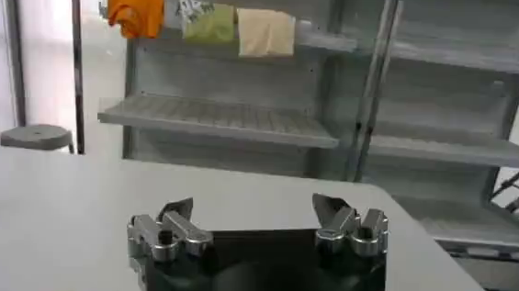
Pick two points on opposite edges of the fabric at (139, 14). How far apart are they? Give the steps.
Physical span ≈ 18.4 cm
Endpoints: (107, 14), (163, 14)
Span in pixels = 163 - 107 = 56 px
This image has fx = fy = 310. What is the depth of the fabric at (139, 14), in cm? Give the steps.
Depth = focal length × physical span / span in pixels = 310 × 18.4 / 56 = 101.9 cm
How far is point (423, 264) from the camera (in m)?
0.40
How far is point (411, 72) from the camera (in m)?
1.45
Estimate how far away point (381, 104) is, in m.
1.47
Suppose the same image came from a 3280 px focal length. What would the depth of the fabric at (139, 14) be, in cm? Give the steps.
Depth = focal length × physical span / span in pixels = 3280 × 18.4 / 56 = 1077.7 cm
